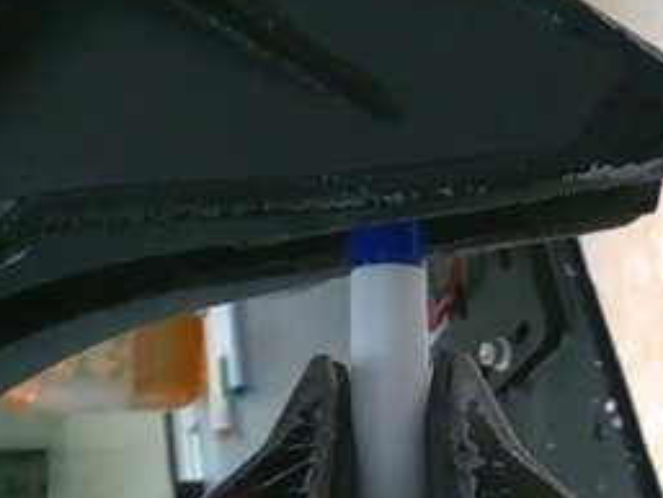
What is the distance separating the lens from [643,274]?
37.1 cm

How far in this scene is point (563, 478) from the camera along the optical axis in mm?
410

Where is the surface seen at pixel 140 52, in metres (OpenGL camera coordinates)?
(-0.021, 0.022, -0.128)

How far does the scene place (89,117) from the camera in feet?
0.412

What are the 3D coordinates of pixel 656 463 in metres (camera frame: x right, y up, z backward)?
(0.107, -0.070, -0.360)

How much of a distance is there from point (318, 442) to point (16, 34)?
0.059 meters

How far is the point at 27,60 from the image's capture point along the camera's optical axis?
0.128 m

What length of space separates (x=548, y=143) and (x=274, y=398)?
606 mm

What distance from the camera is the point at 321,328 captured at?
0.642 meters

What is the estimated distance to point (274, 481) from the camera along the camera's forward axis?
0.325ft

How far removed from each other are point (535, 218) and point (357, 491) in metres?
0.052

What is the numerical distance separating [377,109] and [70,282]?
4.4 cm

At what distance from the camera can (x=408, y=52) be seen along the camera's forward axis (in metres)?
0.127

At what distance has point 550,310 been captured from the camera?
41.3 centimetres

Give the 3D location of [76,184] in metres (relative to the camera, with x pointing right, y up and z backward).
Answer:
(-0.027, 0.007, -0.123)

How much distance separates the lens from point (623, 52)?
0.410 feet
